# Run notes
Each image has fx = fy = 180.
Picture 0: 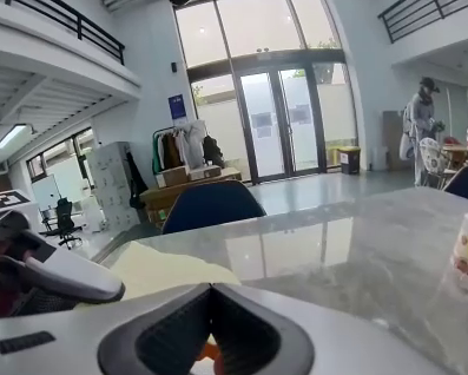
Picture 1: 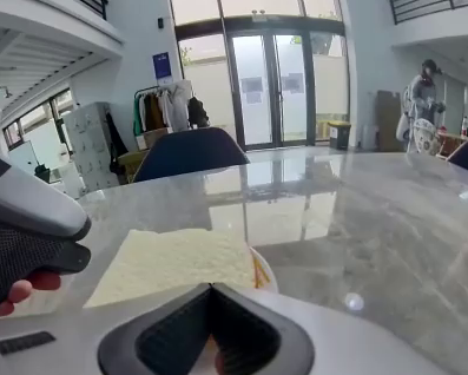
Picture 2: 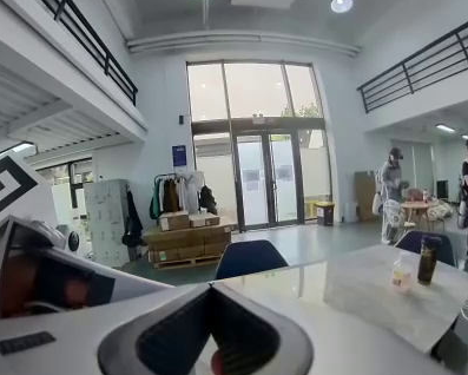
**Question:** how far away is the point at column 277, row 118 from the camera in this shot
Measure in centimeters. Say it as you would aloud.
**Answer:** Four hundred forty centimetres.

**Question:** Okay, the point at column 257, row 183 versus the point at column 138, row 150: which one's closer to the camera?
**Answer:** The point at column 138, row 150.

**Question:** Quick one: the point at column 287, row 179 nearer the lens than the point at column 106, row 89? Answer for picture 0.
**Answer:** No.

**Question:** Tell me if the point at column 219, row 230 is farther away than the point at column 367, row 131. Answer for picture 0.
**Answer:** No.

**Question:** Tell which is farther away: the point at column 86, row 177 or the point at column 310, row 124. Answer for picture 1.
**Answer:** The point at column 310, row 124.

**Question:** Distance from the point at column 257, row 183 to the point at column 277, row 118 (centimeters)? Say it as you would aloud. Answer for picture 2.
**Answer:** One hundred seventy-three centimetres.

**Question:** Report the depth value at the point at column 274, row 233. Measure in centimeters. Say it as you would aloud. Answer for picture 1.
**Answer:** Twenty-three centimetres.

